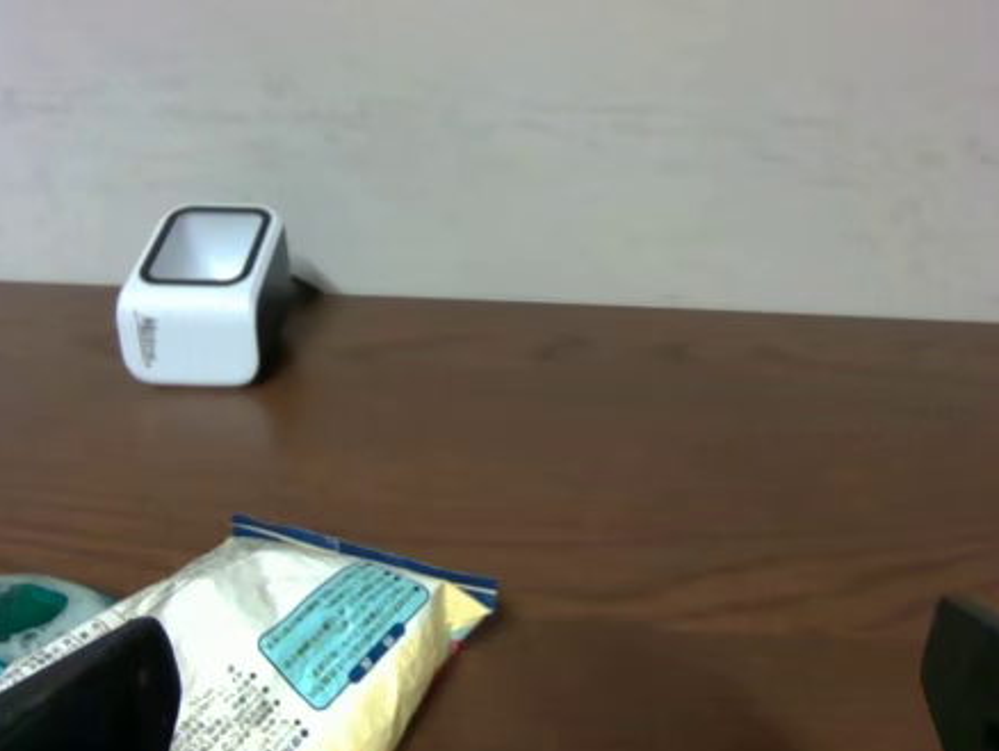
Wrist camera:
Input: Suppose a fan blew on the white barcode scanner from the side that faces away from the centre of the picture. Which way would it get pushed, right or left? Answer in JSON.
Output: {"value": "right"}
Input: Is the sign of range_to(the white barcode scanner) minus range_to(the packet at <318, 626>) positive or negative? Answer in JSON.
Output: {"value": "positive"}
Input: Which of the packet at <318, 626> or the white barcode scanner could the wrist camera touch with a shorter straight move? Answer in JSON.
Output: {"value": "the packet"}
